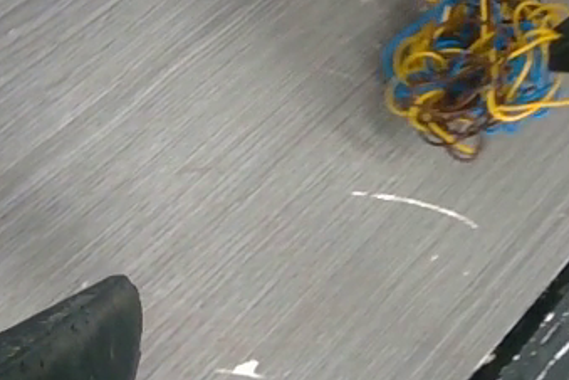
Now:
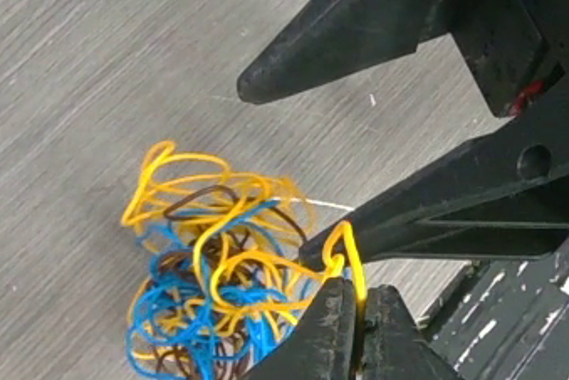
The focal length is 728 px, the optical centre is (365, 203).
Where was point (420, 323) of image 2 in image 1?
[500, 341]
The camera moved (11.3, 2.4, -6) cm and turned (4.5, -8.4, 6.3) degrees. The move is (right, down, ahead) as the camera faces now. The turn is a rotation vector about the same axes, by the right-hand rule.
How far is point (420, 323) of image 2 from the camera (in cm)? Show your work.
In image 1: (500, 341)
Lens distortion: small
Without the rotation = (500, 341) rotated by (-4.5, 8.4, -6.3) degrees = (636, 385)
Shift in x = 636 - 420 = 216 px
Pixels from centre = 636 - 365 = 271 px
Depth = (focal length · move right - pixels from centre · move ahead) / shift = (728 · 11.3 - 271 · (-6)) / 216 = (8226.4 - (-1626)) / 216 = 9852.4 / 216 = 45.6 cm
